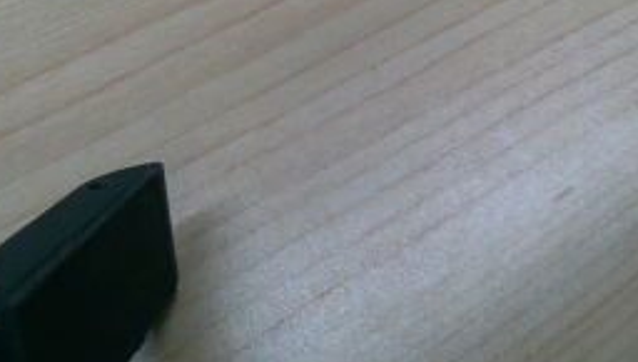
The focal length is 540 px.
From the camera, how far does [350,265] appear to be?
0.116 meters

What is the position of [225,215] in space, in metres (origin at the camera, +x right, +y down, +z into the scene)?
(-0.020, 0.008, 0.124)

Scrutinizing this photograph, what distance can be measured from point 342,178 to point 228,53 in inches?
1.74

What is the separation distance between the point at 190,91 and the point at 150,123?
1.2 cm

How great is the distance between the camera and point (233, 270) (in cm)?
11.8

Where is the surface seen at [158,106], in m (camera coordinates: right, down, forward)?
(-0.038, -0.018, 0.132)

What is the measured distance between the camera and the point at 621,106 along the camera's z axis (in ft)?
0.402

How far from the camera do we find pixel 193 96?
133mm

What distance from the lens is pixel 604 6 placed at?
0.441 ft

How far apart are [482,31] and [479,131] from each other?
0.029 m

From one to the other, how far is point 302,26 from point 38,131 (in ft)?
0.220

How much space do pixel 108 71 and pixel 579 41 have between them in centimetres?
11.8

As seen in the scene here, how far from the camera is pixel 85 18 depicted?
0.472ft

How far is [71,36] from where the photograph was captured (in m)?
0.142

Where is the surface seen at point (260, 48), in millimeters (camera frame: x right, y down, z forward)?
(-14, -33, 137)

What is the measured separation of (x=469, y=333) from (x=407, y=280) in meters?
0.016

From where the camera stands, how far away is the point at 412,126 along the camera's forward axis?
4.93 inches

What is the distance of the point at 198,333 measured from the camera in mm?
114
